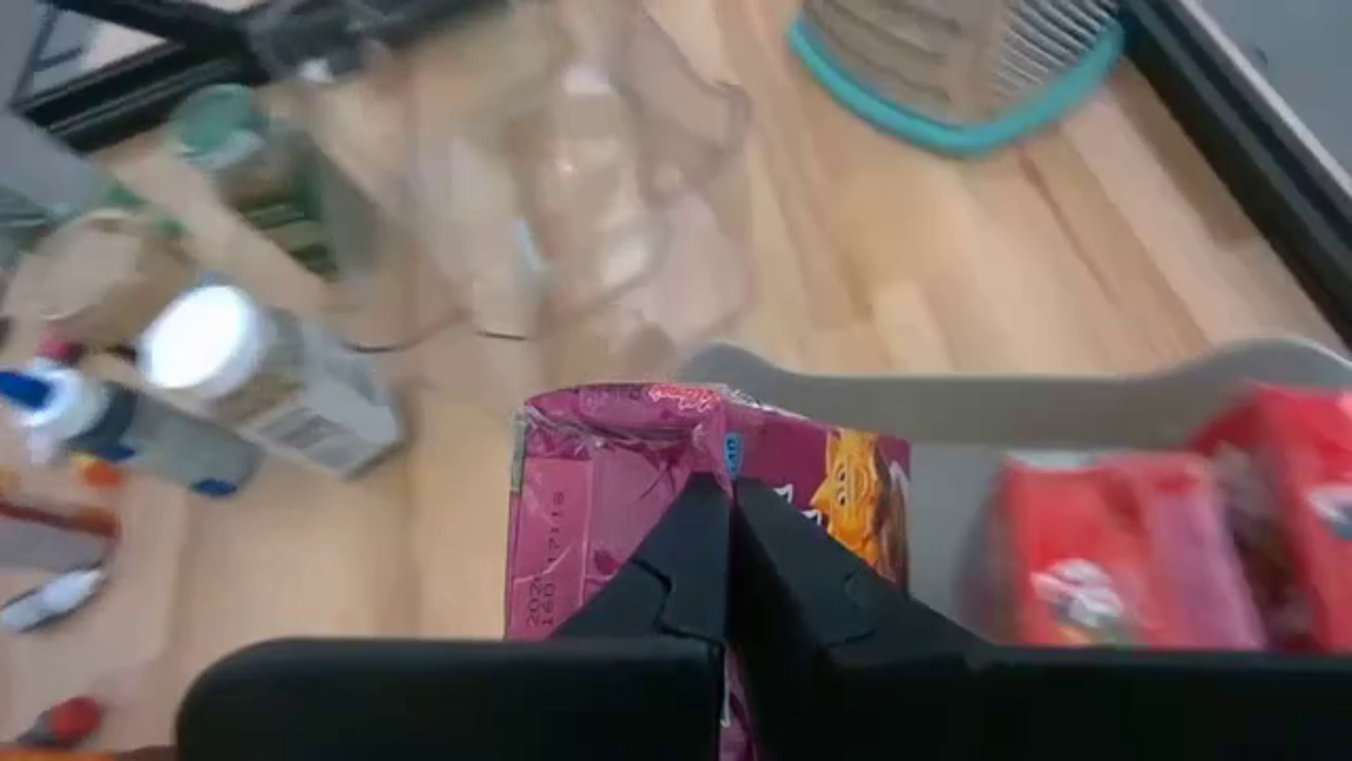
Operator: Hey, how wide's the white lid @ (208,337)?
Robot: 44 mm
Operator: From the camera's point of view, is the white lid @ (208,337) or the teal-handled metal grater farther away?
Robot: the teal-handled metal grater
